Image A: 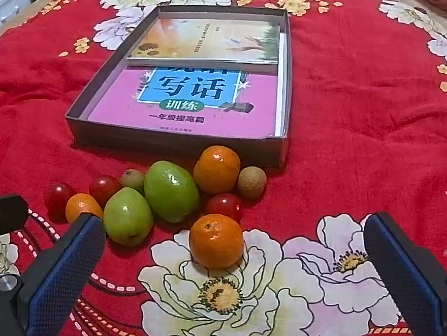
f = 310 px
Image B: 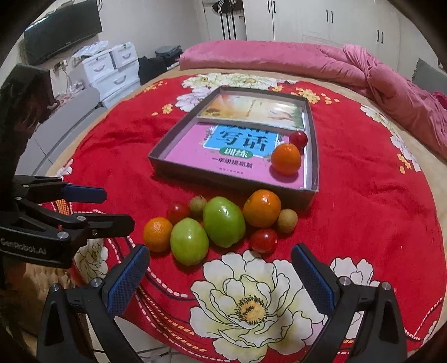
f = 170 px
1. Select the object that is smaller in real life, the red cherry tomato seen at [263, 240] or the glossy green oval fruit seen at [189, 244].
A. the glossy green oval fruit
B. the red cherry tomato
B
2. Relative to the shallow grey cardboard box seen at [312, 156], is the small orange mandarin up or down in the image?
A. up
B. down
B
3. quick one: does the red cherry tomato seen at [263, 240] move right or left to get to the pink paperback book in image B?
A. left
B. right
A
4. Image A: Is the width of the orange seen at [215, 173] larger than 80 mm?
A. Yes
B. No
B
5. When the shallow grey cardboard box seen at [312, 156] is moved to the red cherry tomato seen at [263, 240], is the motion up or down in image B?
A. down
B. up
A
